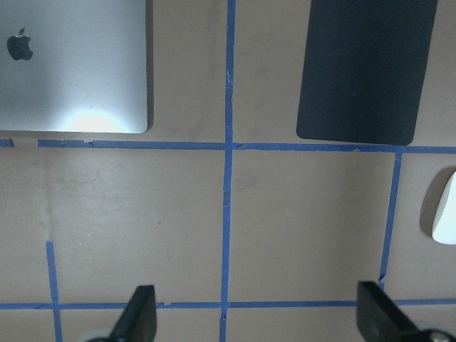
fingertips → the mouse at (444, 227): 43 cm
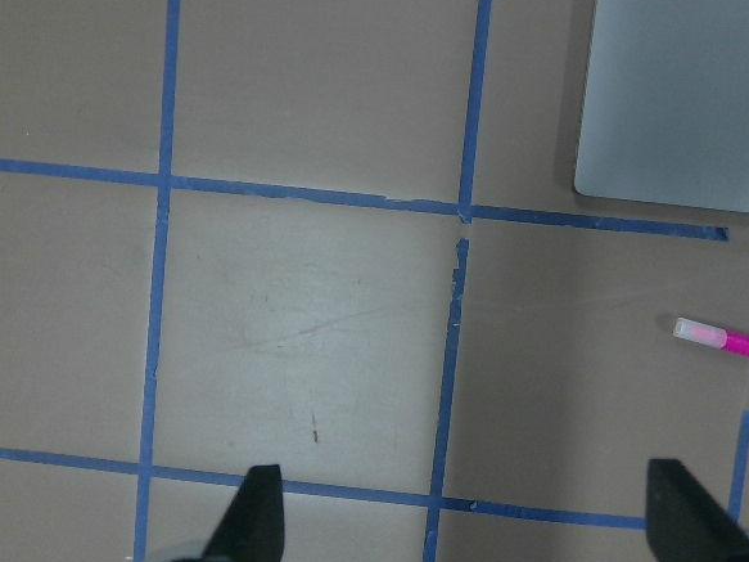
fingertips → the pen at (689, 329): 36 cm
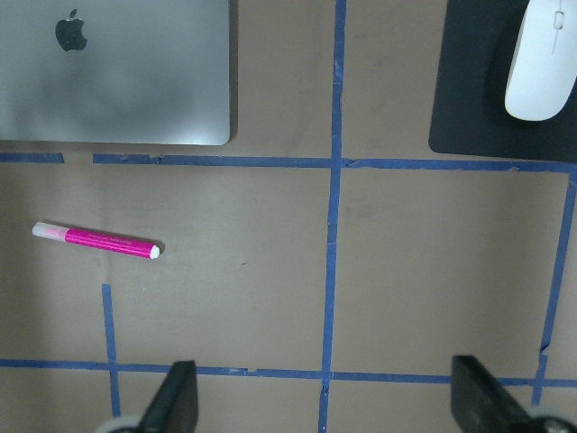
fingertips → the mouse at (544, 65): 36 cm
